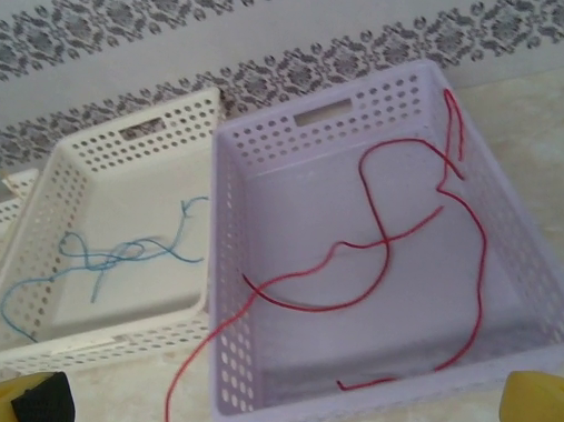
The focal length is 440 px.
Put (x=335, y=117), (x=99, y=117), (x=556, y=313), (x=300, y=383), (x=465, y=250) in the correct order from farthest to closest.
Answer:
1. (x=99, y=117)
2. (x=335, y=117)
3. (x=465, y=250)
4. (x=300, y=383)
5. (x=556, y=313)

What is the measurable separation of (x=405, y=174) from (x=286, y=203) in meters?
0.137

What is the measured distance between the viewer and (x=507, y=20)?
481 millimetres

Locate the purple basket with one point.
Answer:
(395,402)

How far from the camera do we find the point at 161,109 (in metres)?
0.591

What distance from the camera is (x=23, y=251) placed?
1.659 ft

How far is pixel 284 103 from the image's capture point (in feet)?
1.629

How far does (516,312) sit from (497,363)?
0.109 m

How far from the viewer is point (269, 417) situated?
11.12 inches

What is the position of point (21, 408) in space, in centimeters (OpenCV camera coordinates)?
(-4.7, 3.5, 7.7)

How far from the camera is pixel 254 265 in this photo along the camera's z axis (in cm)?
46.5

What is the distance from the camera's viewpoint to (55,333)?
19.65 inches

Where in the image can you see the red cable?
[376, 220]

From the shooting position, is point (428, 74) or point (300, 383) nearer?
point (300, 383)

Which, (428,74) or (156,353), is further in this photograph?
(428,74)

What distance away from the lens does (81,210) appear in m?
0.620

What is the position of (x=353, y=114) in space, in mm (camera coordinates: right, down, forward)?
(82, -110, 507)

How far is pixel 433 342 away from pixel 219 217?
22.5 cm

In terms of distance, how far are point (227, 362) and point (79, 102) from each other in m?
0.456
